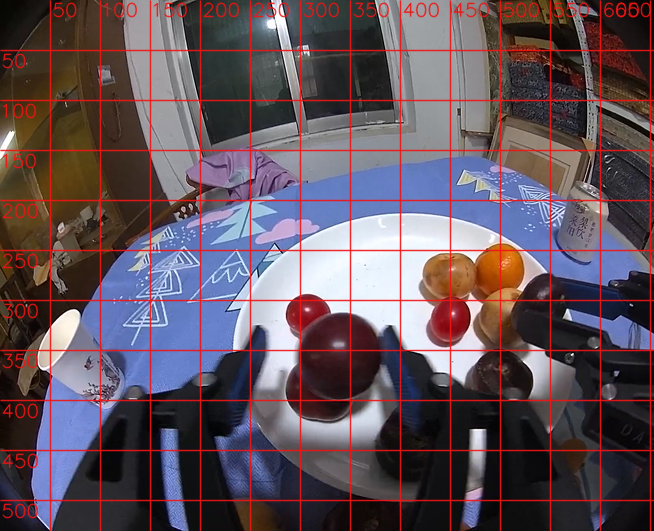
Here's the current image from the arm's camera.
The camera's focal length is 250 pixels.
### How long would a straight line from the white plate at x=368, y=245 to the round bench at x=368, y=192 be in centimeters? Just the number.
16.7

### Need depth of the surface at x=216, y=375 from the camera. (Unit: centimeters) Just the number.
7.8

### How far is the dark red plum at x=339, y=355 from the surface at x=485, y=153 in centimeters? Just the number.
161.0

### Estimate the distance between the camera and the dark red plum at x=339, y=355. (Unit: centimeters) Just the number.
9.7

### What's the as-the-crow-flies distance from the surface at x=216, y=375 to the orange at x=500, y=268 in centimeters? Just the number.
19.3

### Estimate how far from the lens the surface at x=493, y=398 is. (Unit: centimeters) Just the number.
6.3

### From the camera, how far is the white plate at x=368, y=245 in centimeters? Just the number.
25.3

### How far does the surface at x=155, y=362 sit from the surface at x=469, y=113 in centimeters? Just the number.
159.5

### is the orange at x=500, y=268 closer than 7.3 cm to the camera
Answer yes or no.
no

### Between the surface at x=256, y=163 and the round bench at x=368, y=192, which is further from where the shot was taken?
surface at x=256, y=163

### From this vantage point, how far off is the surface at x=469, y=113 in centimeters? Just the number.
102.0

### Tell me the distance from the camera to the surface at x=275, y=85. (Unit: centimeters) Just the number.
102.3

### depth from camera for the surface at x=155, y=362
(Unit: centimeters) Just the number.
19.4

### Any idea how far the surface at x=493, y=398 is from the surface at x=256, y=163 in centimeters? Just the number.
97.5

